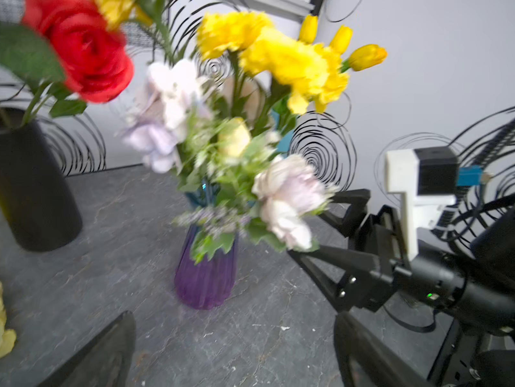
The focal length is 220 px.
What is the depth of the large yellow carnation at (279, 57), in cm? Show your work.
Actual span ≈ 6.0 cm
Edges: (257, 38), (319, 93)
Apparent span = sqrt((319 - 257)^2 + (93 - 38)^2) = 83 px
Distance = focal length * actual span / apparent span = 220 * 6.0 / 83 = 15.9 cm
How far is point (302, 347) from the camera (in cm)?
36.4
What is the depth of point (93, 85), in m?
0.185
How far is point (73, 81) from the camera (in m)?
0.177
